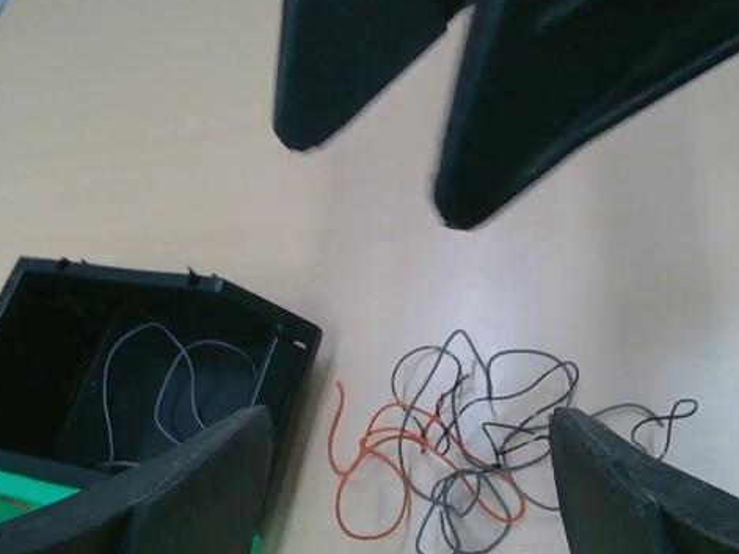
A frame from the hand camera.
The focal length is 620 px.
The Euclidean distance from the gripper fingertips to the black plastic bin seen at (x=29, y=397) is 0.32 m.
